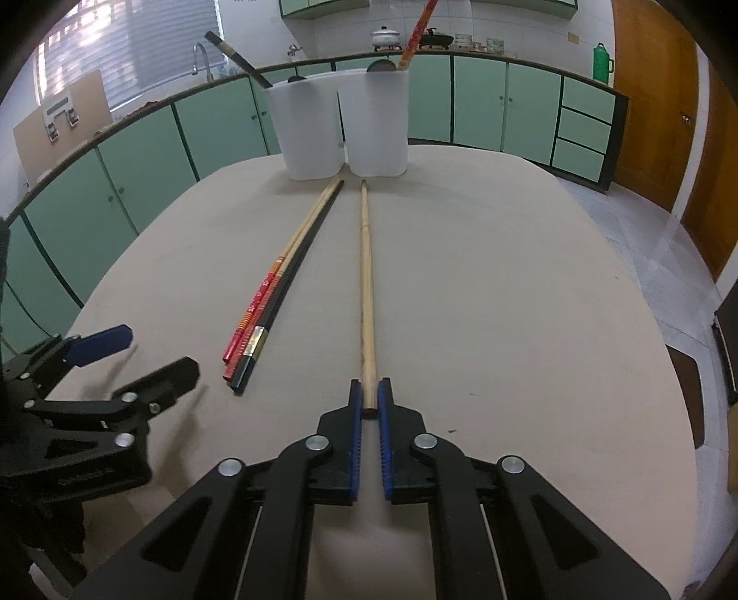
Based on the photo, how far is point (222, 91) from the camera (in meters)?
0.989

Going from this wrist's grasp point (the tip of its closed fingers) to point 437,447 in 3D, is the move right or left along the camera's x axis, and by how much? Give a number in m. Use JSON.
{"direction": "right", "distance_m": 0.018}

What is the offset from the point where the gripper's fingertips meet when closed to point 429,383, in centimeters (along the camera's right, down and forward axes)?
(2.8, -0.3, 0.2)

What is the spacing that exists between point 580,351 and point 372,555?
0.488ft

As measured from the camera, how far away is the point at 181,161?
1.023m

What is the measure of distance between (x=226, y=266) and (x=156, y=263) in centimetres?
11.3

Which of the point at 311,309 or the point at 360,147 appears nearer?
the point at 311,309

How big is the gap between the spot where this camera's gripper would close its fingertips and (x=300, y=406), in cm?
3.5

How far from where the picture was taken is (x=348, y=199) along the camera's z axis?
0.259m

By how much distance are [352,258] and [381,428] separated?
134 millimetres

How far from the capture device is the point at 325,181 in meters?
0.294

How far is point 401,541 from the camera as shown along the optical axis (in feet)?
0.277

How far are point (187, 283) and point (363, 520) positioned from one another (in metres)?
0.217

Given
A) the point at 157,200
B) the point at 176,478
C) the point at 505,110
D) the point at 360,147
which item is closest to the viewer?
the point at 176,478

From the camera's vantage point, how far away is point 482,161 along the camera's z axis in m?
0.312

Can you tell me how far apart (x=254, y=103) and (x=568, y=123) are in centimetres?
191.9

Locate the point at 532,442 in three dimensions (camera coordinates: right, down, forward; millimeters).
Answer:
(74, 58, 104)

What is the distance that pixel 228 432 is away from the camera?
0.397 feet

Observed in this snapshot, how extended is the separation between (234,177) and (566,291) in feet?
1.470

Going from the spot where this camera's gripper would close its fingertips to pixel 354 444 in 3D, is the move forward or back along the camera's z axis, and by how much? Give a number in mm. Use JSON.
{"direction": "back", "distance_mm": 50}

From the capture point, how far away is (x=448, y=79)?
1.348 m

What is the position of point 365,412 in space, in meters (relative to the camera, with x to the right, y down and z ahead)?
(-0.002, 0.045, 0.123)

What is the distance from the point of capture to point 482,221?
216 mm

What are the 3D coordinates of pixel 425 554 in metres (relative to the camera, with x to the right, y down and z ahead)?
(0.022, 0.093, 0.079)

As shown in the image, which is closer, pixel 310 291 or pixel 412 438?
pixel 412 438

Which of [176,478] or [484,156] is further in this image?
[484,156]

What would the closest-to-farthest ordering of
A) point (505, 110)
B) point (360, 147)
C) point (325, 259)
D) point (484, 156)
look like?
point (325, 259), point (360, 147), point (484, 156), point (505, 110)
